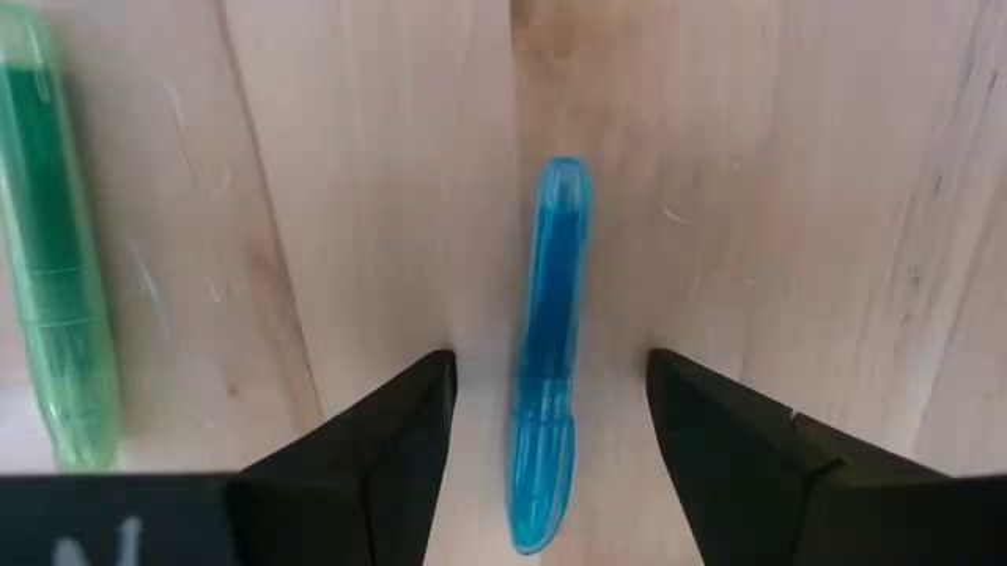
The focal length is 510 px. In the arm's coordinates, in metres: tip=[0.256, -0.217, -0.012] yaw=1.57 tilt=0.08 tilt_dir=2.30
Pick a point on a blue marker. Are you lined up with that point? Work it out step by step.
Blue marker: at (540, 481)
Going straight down, the gripper lands at: (554, 376)
Offset right in the picture ≈ -0.004 m
Offset up in the picture ≈ -0.021 m
Picture right, in the arm's axes = (cos(yaw), sin(yaw)) = (cos(1.57), sin(1.57)) = (0.001, 1.000)
Picture up, in the arm's axes = (-sin(yaw), cos(yaw)) = (-1.000, 0.001)
Move = offset right × picture right + offset up × picture up = -0.004 × (0.001, 1.000) + (-0.021) × (-1.000, 0.001) = (0.021, -0.004) m
Goal = tip + move = (0.256, -0.217) + (0.021, -0.004) = (0.277, -0.221) m
Length of the move = √(0.021² + (-0.004)²) = 0.021 m
Lined up (within 0.02 m)? 0.021 ≥ 0.02, so no
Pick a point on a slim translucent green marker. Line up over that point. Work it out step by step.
Slim translucent green marker: at (43, 206)
Going straight down, the gripper lands at: (554, 376)
Offset right in the picture ≈ -0.087 m
Offset up in the picture ≈ 0.040 m
Picture right, in the arm's axes = (cos(yaw), sin(yaw)) = (cos(1.57), sin(1.57)) = (0.001, 1.000)
Picture up, in the arm's axes = (-sin(yaw), cos(yaw)) = (-1.000, 0.001)
Move = offset right × picture right + offset up × picture up = -0.087 × (0.001, 1.000) + 0.040 × (-1.000, 0.001) = (-0.040, -0.087) m
Goal = tip + move = (0.256, -0.217) + (-0.040, -0.087) = (0.216, -0.304) m
Length of the move = √((-0.040)² + (-0.087)²) = 0.096 m
Lined up to begin with (within 0.02 m)? 0.096 ≥ 0.02, so no
